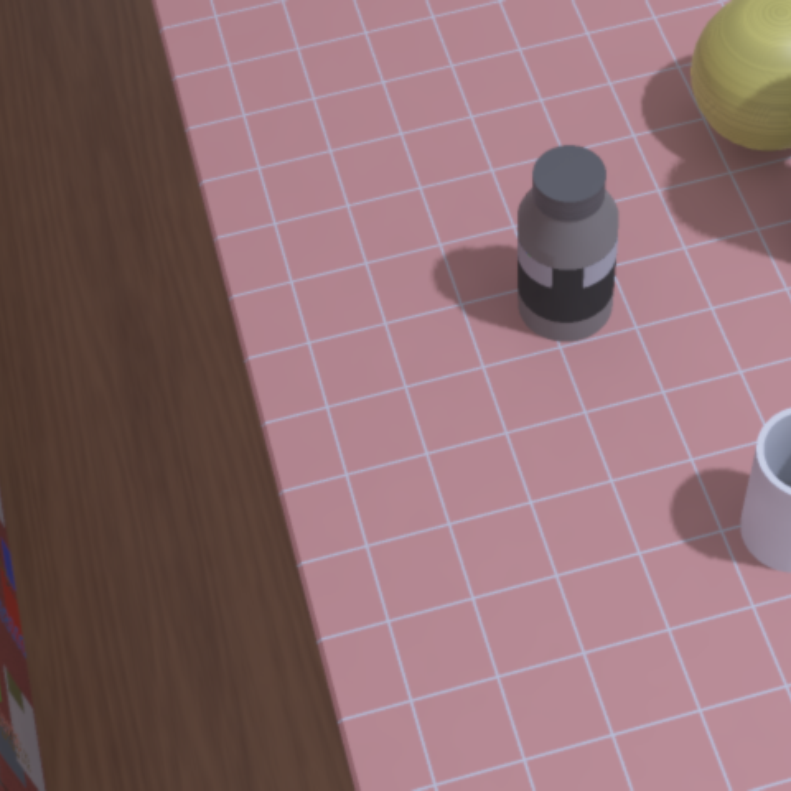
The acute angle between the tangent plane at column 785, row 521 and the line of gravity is 0 degrees.
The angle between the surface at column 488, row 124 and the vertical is 90 degrees.
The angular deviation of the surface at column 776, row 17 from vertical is 84 degrees.
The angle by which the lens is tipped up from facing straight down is 33 degrees.
